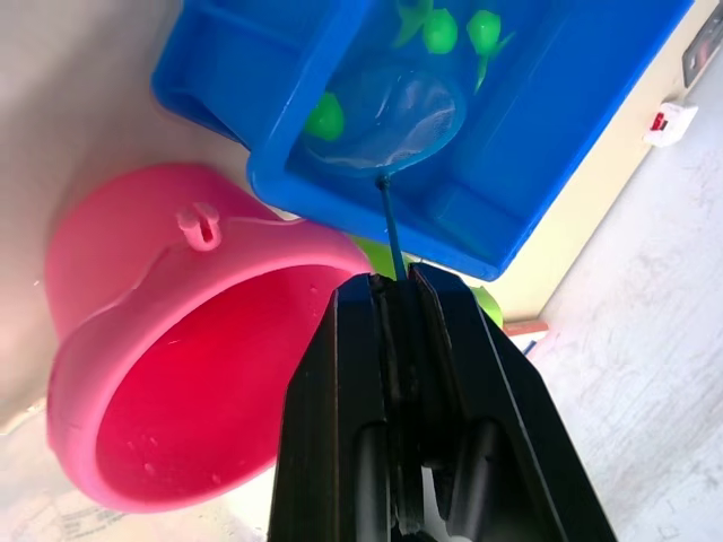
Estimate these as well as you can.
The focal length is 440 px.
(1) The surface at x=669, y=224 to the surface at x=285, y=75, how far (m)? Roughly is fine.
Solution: 0.60 meters or so.
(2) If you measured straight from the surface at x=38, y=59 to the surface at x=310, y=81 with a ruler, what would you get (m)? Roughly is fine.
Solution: Around 0.10 meters.
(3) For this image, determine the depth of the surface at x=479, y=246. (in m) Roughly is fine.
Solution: 0.26 meters or so.
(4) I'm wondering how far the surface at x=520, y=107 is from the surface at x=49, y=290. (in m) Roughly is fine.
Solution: 0.26 meters
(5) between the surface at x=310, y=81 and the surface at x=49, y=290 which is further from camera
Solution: That would be the surface at x=49, y=290.
